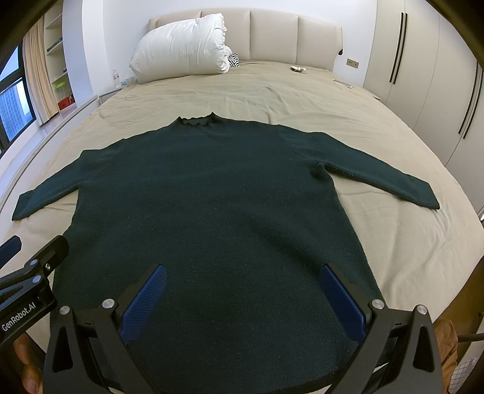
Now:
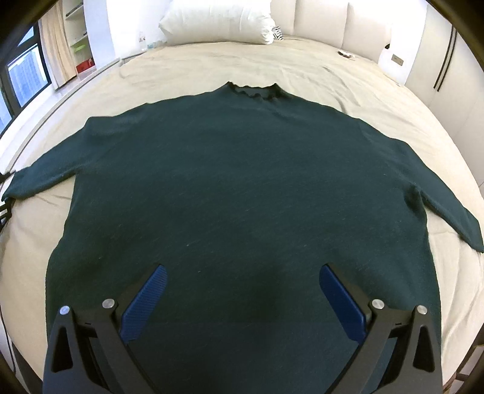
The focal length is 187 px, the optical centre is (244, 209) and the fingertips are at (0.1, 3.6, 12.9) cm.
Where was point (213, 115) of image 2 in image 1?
[166, 143]
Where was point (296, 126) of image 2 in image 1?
[221, 141]
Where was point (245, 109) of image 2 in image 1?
[188, 136]
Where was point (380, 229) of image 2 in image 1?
[276, 194]
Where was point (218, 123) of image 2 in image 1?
[168, 148]
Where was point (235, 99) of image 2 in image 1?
[182, 130]
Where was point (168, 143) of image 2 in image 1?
[138, 164]
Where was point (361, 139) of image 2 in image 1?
[275, 139]
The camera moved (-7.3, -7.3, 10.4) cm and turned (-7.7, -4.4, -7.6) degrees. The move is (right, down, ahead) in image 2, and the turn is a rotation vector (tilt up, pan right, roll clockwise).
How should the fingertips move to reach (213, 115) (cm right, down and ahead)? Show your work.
Match in image 1: (166, 143)
Lens distortion: too large to triangulate
Depth ≈ 24.4 cm
Right of the camera ≈ -4.6 cm
Down from the camera ≈ -13.8 cm
Offset = (right, down, depth) - fingertips = (-4.6, -13.8, 24.4) - (0.1, 3.6, 12.9) = (-4.7, -17.4, 11.5) cm
Would the fingertips close on that exact spot? no
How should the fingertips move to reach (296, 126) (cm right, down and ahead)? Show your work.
Match in image 1: (221, 141)
Lens distortion: too large to triangulate
Depth ≈ 23.7 cm
Right of the camera ≈ 7.3 cm
Down from the camera ≈ -11.7 cm
Offset = (right, down, depth) - fingertips = (7.3, -11.7, 23.7) - (0.1, 3.6, 12.9) = (7.2, -15.3, 10.8) cm
Would the fingertips close on that exact spot? no
